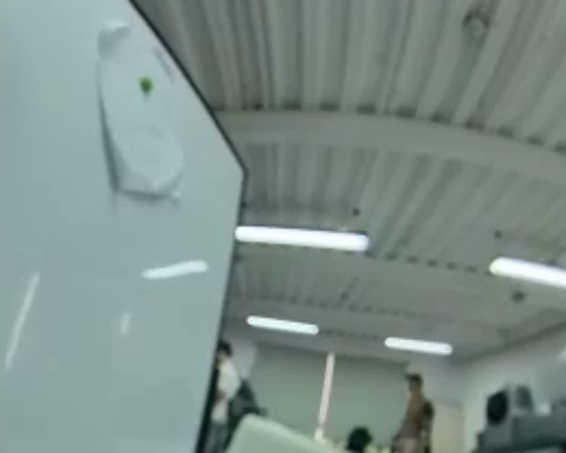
The range from the camera to pixel (131,425) is 1.4 feet.
Relative to the camera, pixel (266,369) is deeper than pixel (197,18) by 10.9 feet.
The depth of pixel (118,427) is 1.3 feet.
Relative to the camera, pixel (373,386) sits at a depth of 17.0 feet.
The distance of pixel (197,18) from pixel (342,432) is about 18.6 feet.
Going straight from pixel (373,386) to pixel (266,369) covers 5.8 feet.
